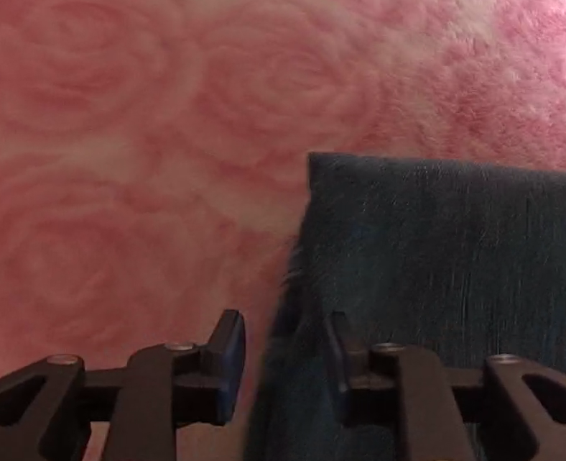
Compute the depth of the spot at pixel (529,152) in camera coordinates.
around 285 millimetres

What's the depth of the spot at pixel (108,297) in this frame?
around 226 millimetres

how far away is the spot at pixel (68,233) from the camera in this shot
around 232 millimetres

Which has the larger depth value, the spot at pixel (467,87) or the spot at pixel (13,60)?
the spot at pixel (467,87)

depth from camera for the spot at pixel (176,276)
around 233 millimetres

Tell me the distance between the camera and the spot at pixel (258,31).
around 281 millimetres

